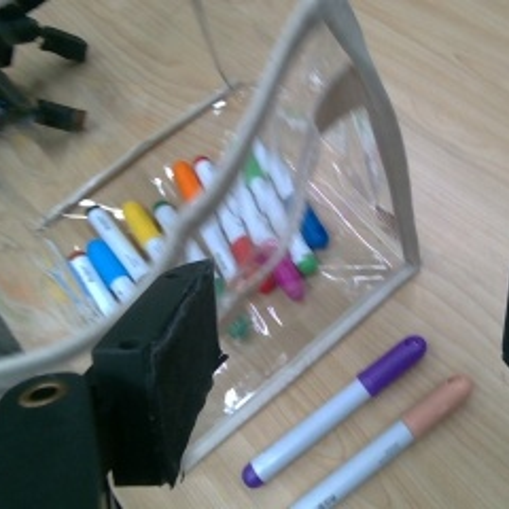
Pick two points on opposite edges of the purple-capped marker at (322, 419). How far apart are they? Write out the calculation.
Actual size ~ 13.4 cm
Edges: (245, 483), (423, 339)
Size in the image = sqrt((423 - 245)**2 + (483 - 339)**2) = 229 px
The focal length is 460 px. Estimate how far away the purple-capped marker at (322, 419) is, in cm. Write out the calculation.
Distance from the camera = focal length * actual size / size in the image = 460 * 13.4 / 229 = 26.9 cm
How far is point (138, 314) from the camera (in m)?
0.077
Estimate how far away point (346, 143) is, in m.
0.374
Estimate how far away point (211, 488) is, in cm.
27.7
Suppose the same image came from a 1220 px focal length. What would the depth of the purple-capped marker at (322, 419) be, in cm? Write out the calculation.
Distance from the camera = focal length * actual size / size in the image = 1220 * 13.4 / 229 = 71.4 cm
